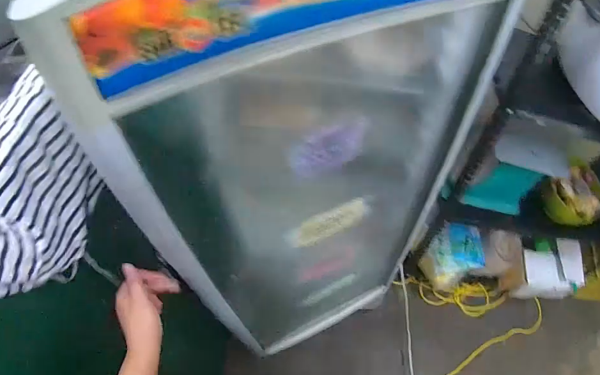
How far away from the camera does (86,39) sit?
19.7 centimetres

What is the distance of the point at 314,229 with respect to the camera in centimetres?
57.9

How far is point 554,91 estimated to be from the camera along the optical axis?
68.8 cm

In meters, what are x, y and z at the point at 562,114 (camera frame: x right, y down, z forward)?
(0.564, -0.171, 0.708)

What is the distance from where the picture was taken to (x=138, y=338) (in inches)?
16.12

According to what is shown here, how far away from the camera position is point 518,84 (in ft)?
2.211

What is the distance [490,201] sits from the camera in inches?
37.47

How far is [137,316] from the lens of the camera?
1.388ft

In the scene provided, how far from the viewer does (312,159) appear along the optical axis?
17.00 inches

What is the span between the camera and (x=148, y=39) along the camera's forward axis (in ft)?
0.718

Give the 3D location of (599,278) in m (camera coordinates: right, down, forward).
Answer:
(1.202, 0.354, 1.216)
